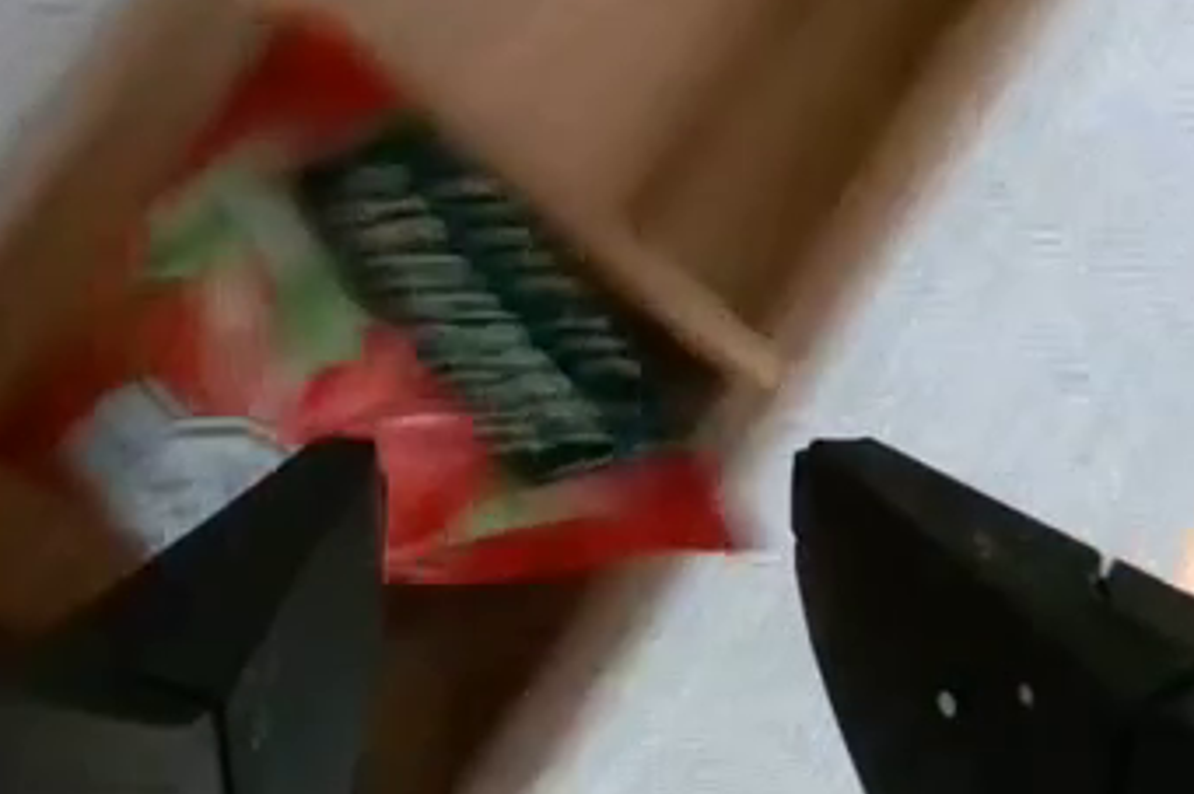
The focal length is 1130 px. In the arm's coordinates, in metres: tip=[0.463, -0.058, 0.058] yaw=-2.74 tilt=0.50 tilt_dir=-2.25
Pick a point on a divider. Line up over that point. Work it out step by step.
Divider: pixel (667, 299)
Going straight down, the gripper lands at: (386, 349)
Gap right in the image: about 0.019 m
Gap up in the image: about 0.011 m
Image right, in the arm's axes = (cos(yaw), sin(yaw)) = (cos(-2.74), sin(-2.74)) = (-0.920, -0.391)
Image up, in the arm's axes = (-sin(yaw), cos(yaw)) = (0.391, -0.920)
Move = gap right * image right + gap up * image up = 0.019 * (-0.920, -0.391) + 0.011 * (0.391, -0.920) = (-0.013, -0.018) m
Target = tip + move = (0.463, -0.058) + (-0.013, -0.018) = (0.450, -0.076) m
Length of the move = sqrt((-0.013)^2 + (-0.018)^2) = 0.022 m
Lined up before moving (within 0.02 m)? 0.022 >= 0.02, so no
